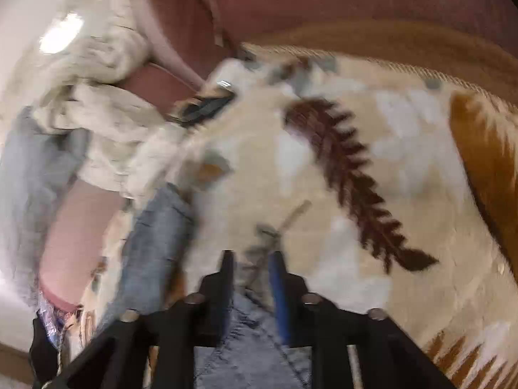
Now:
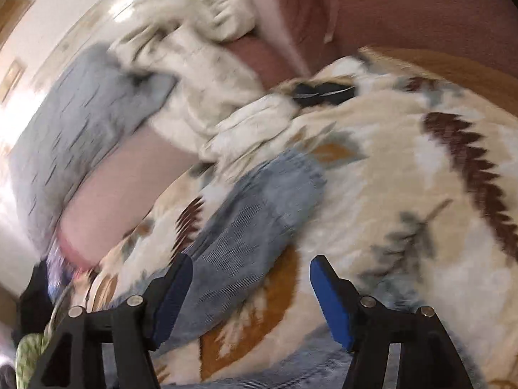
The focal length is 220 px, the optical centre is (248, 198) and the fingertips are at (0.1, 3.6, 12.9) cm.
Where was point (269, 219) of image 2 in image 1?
[156, 250]
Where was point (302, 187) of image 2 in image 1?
[173, 219]
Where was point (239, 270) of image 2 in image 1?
[148, 293]
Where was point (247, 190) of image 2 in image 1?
[140, 228]
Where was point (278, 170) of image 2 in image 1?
[157, 206]
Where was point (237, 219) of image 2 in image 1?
[139, 254]
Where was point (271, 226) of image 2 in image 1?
[158, 256]
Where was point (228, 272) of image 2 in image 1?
[141, 296]
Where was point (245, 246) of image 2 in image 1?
[147, 274]
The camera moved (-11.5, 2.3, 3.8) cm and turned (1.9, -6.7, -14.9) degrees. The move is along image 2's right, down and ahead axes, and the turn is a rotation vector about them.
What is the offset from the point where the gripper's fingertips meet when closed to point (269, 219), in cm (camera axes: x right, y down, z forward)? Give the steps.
In image 1: (156, 250)
Lens distortion: too large to triangulate
Estimated depth ~ 21.7 cm
Right of the camera = (x - centre x) * depth / focal length = (269 - 248) * 21.7 / 220 = 2.1 cm
Down from the camera = (y - centre y) * depth / focal length = (219 - 198) * 21.7 / 220 = 2.1 cm
From the fingertips = (right, down, depth) - fingertips = (2.1, 2.1, 21.7) - (0.1, 3.6, 12.9) = (2.0, -1.5, 8.8) cm
If I closed now, would that point be between the fingertips? no
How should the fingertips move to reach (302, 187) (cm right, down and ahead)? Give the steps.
In image 1: (173, 219)
Lens distortion: small
Without the rotation = (173, 219) rotated by (-1.9, 6.7, 14.9) degrees = (197, 209)
Parallax in x = 197 - 302 = -105 px
Pixels from centre = 197 - 248 = -51 px
Depth = (focal length * move right - pixels from centre * move ahead) / parallax = (220 * (-11.5) - (-51) * 3.8) / (-105) = (-2530 - (-193.8)) / (-105) = -2336.2 / (-105) = 22.2 cm
Right of the camera = (x - centre x) * depth / focal length = (302 - 248) * 22.2 / 220 = 5.4 cm
Down from the camera = (y - centre y) * depth / focal length = (187 - 198) * 22.2 / 220 = -1.1 cm
From the fingertips = (right, down, depth) - fingertips = (5.4, -1.1, 22.2) - (0.1, 3.6, 12.9) = (5.3, -4.7, 9.3) cm
If I closed now, would that point be between the fingertips? no
